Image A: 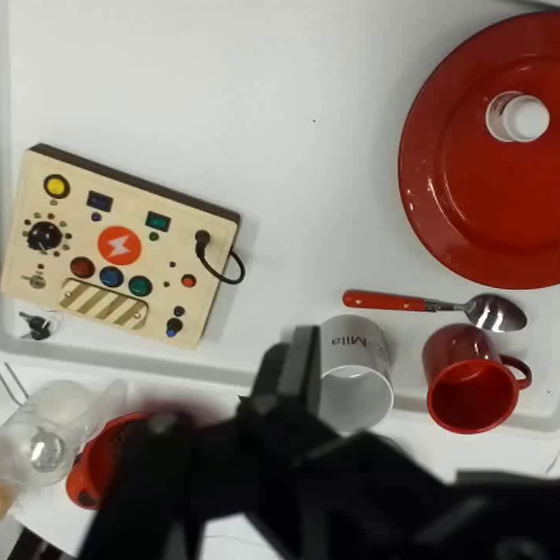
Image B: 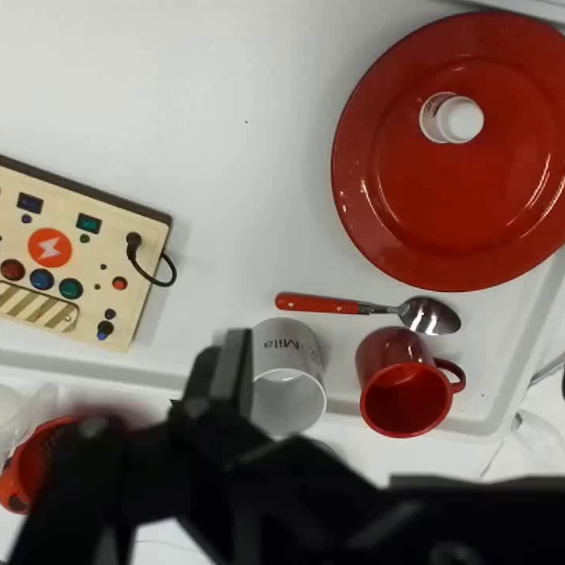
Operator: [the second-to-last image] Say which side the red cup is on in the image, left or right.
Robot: right
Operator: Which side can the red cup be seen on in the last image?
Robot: right
